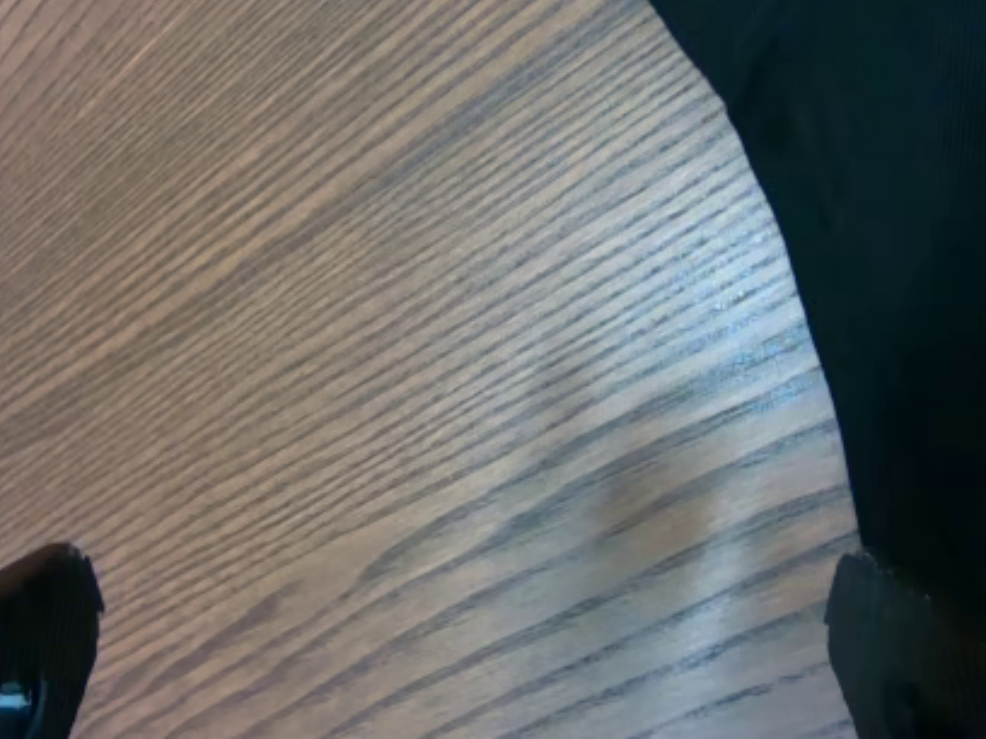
| the black garment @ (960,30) left or right of hand | right |
| fingers to the black garment forward along the gripper's pointing direction | 7 centimeters |
| Cam view up-or-down from the gripper's centerline for the black garment | up |
